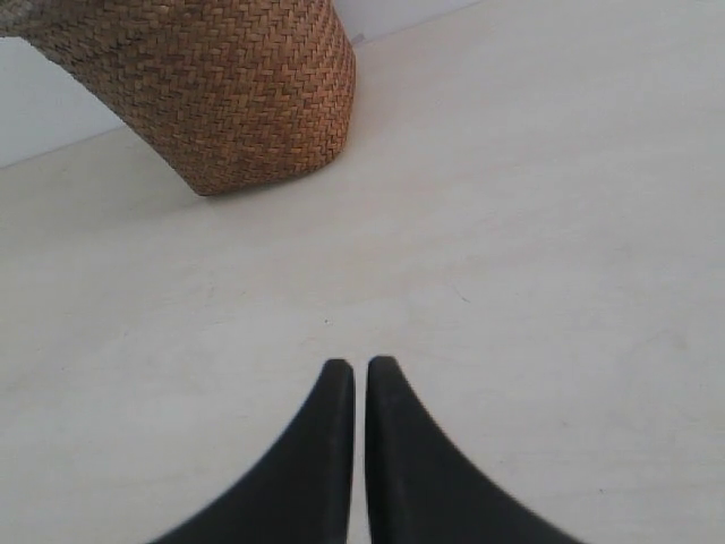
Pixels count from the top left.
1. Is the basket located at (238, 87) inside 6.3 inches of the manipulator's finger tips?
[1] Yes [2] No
2
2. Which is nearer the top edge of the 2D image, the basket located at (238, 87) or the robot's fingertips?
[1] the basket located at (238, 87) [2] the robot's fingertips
1
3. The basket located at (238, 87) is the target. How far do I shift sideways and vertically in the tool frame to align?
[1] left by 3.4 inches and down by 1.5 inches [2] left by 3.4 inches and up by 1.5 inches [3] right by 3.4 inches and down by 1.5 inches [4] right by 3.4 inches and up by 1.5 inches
2
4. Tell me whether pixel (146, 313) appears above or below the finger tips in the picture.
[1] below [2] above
2
